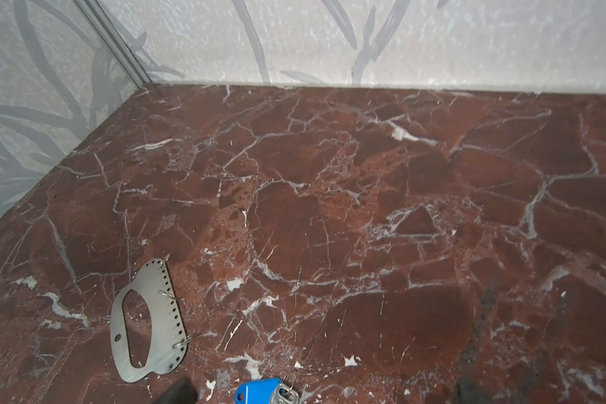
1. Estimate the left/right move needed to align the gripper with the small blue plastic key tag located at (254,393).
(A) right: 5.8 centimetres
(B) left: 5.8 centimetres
B
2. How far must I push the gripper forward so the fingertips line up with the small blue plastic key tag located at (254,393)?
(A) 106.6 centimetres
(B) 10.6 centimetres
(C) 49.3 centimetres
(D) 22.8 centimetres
B
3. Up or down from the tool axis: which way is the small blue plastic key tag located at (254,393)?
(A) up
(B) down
B
